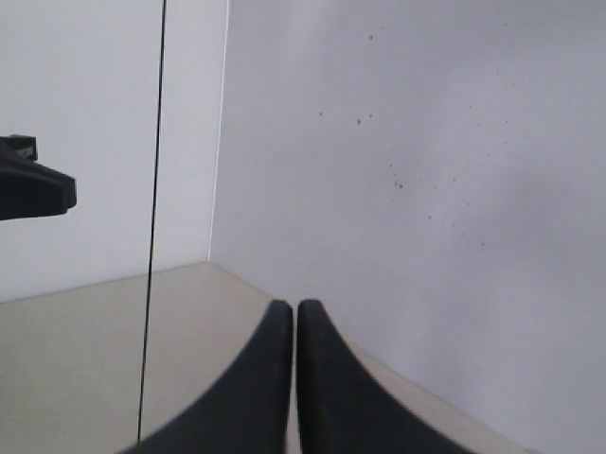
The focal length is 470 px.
From this vantage point, how far off is pixel [397, 217]? Answer: 80.2cm
Could you tell me how far apart pixel [201, 420] and pixel [429, 165] really are? Answer: 72.9cm
ok so pixel [185, 99] and pixel [201, 420], which one is further away from the camera in this shot Answer: Pixel [185, 99]
